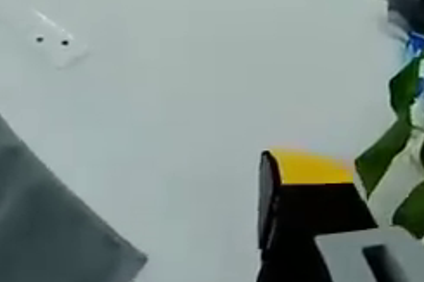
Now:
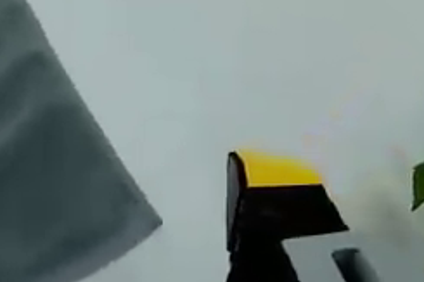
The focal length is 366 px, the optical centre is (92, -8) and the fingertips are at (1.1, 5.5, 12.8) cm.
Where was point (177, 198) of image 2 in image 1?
[159, 239]
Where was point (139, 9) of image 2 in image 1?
[88, 97]
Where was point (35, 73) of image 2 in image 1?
[11, 163]
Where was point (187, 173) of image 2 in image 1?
[164, 217]
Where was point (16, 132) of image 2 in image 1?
[5, 214]
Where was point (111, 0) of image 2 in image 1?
[63, 94]
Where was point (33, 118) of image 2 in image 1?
[17, 202]
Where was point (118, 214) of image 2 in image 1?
[108, 259]
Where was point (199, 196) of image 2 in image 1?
[177, 232]
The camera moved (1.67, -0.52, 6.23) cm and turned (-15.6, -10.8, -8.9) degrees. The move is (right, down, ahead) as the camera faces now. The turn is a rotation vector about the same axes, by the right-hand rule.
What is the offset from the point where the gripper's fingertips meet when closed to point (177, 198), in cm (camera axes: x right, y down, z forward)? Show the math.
In image 1: (159, 239)
Lens distortion: too large to triangulate
Depth by eye ~ 22.5 cm
Right of the camera ~ 6.0 cm
Down from the camera ~ 14.6 cm
From the fingertips = (right, down, depth) - fingertips = (6.0, 14.6, 22.5) - (1.1, 5.5, 12.8) = (4.9, 9.1, 9.7) cm
Would the fingertips close on that exact spot? no
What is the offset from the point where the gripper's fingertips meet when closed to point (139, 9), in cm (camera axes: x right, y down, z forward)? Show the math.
In image 1: (88, 97)
Lens distortion: too large to triangulate
Depth by eye ~ 34.7 cm
Right of the camera = (x - centre x) * depth / focal length = (139 - 92) * 34.7 / 366 = 4.5 cm
Down from the camera = (y - centre y) * depth / focal length = (9 - (-8)) * 34.7 / 366 = 1.6 cm
From the fingertips = (right, down, depth) - fingertips = (4.5, 1.6, 34.7) - (1.1, 5.5, 12.8) = (3.4, -3.9, 21.9) cm
Would the fingertips close on that exact spot? no
